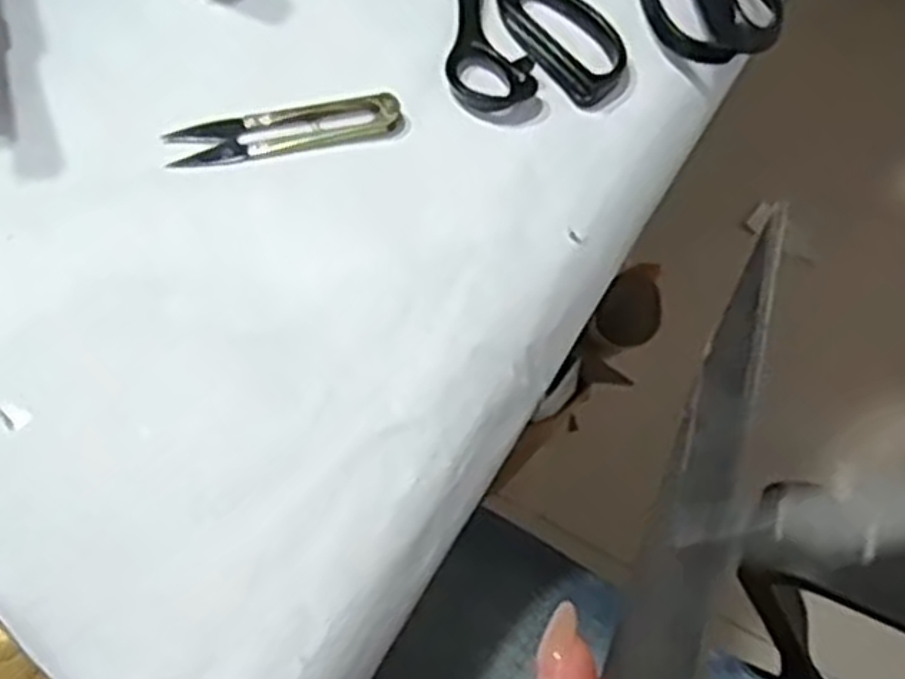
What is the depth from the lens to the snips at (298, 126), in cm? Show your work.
Edges: (167, 144), (401, 107)
Real span parallel to the image plane ≈ 10.4 cm
Span in the image = sqrt((401 - 167)^2 + (144 - 107)^2) = 237 px
Focal length ≈ 980 px
Distance from the camera = focal length * real span / span in the image = 980 * 10.4 / 237 = 43.0 cm
